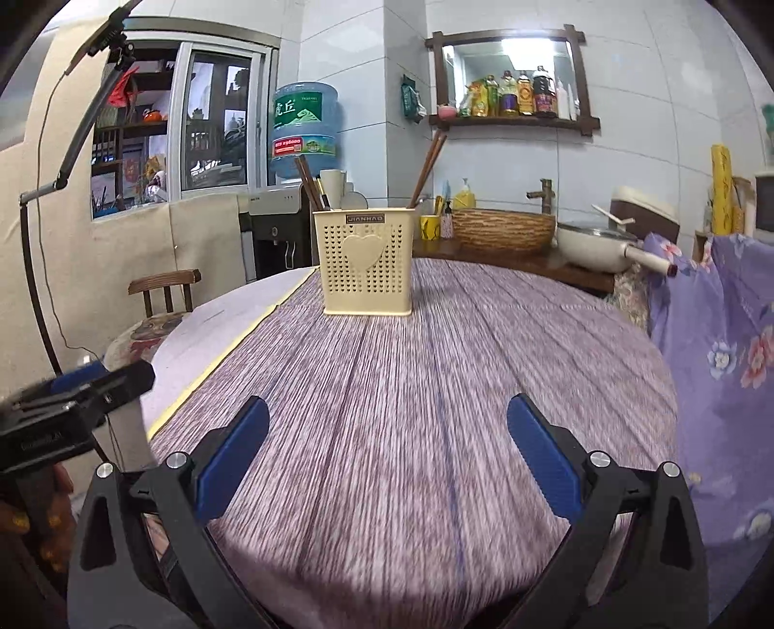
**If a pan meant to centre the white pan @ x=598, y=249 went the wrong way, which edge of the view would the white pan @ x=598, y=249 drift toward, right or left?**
right

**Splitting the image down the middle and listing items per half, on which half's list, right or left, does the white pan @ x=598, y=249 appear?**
right

